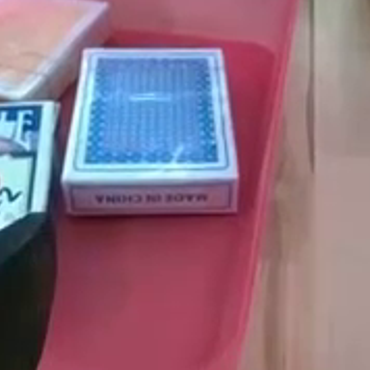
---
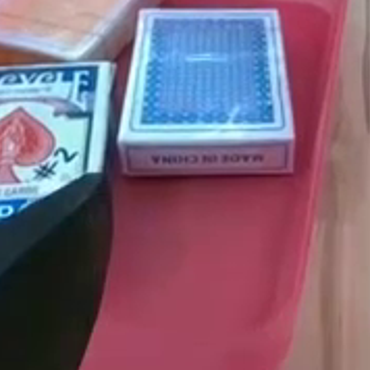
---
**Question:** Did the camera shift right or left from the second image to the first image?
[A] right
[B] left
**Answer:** A

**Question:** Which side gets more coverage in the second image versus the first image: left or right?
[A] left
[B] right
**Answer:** A

